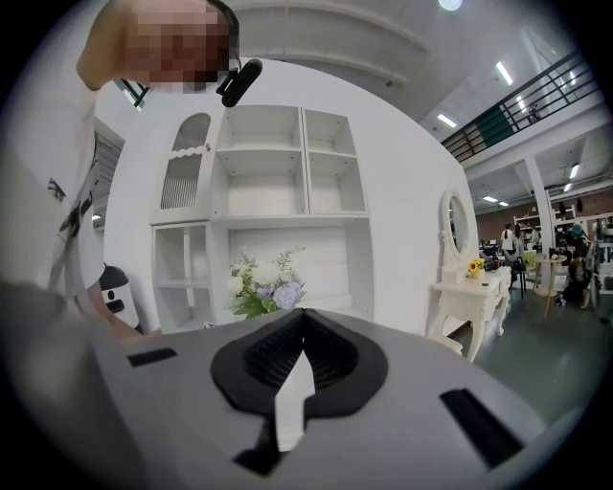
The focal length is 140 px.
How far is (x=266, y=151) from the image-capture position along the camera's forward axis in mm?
582

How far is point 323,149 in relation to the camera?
0.888m

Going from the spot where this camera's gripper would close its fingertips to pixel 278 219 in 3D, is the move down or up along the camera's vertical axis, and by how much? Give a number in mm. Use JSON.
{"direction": "up", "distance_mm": 144}

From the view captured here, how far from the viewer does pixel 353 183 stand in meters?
0.724

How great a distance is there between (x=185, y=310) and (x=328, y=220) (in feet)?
2.890

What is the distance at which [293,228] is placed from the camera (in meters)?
0.835

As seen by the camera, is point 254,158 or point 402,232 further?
point 402,232

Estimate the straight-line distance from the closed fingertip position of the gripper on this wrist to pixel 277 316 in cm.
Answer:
1.8

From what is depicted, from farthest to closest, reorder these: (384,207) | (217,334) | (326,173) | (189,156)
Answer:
(384,207) → (326,173) → (189,156) → (217,334)

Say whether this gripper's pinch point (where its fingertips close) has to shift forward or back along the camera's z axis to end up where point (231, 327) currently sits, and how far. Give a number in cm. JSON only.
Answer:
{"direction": "back", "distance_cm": 3.1}

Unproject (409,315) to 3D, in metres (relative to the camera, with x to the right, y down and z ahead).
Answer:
(0.794, 0.578, 0.924)

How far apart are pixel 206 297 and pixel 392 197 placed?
1.347 meters

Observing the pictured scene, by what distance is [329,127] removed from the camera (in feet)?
2.511

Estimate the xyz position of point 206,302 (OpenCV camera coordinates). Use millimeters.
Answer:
(-559, 340, 670)

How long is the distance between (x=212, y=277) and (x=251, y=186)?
539mm

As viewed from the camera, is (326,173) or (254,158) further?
(326,173)

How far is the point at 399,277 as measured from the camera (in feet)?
3.004

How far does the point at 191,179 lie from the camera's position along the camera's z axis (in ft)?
1.583

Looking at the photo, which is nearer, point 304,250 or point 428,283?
point 304,250

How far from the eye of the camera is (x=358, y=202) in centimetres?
69.9

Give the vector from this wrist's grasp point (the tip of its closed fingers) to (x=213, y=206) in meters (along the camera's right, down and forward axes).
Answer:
(-0.380, -0.197, 0.418)

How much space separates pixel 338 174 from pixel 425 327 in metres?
1.464

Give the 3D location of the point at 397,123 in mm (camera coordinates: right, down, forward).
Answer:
(863, -1139, 1038)

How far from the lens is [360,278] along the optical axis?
74.8 cm

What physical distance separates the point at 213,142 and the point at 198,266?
0.660 m

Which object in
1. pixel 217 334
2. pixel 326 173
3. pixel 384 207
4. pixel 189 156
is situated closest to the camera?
pixel 217 334

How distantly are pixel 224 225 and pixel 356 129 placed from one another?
1141 mm
